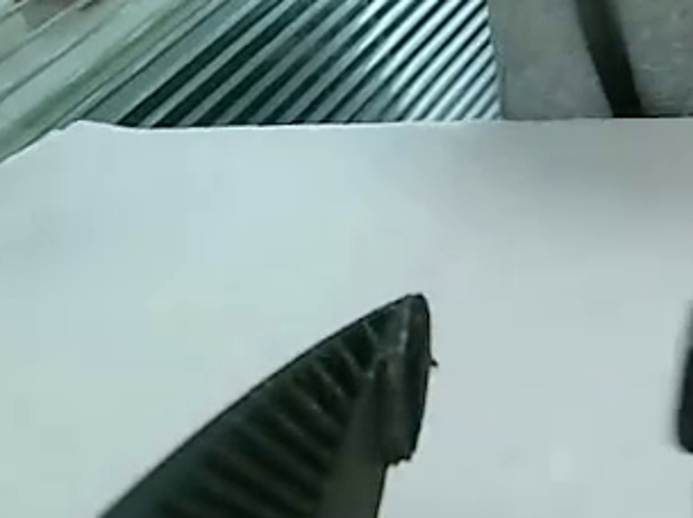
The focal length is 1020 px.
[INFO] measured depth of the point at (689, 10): 48 cm
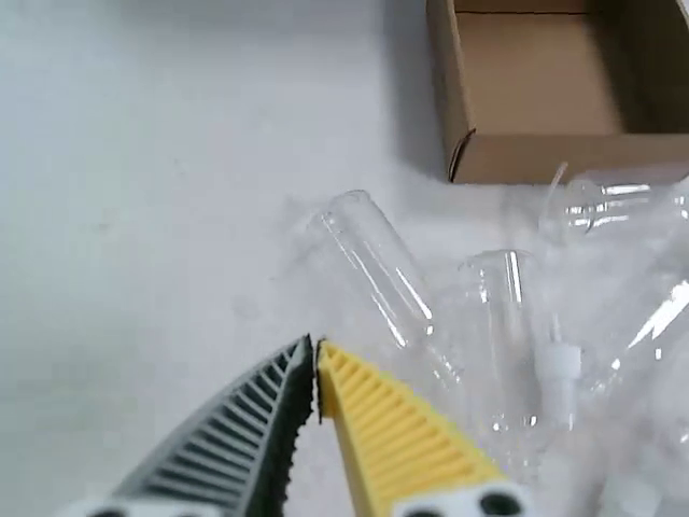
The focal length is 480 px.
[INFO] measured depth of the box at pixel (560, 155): 28 cm
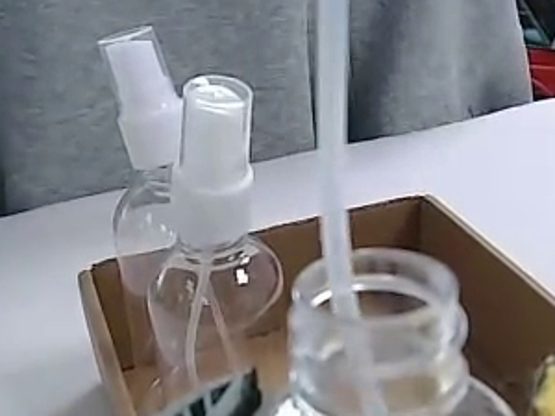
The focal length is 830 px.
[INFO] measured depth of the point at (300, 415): 11 cm
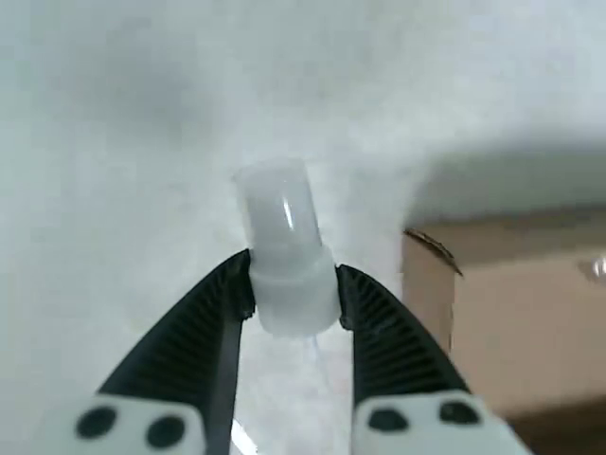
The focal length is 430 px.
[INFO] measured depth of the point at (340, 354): 22 cm
